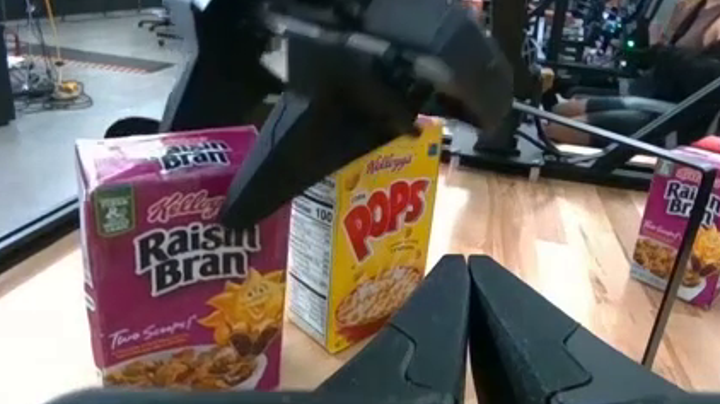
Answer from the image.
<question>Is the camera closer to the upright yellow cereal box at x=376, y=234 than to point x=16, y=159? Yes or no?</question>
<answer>yes</answer>
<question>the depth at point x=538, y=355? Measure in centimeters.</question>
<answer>6.5 centimeters.</answer>
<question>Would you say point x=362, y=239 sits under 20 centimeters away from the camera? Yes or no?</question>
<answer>no</answer>
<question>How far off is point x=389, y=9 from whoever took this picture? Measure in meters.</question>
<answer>Looks like 0.182 meters.</answer>
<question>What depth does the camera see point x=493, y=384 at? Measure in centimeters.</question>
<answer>Estimated at 8.1 centimeters.</answer>
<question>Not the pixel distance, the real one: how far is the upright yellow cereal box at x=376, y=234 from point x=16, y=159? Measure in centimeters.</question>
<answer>My estimate is 327.7 centimeters.</answer>
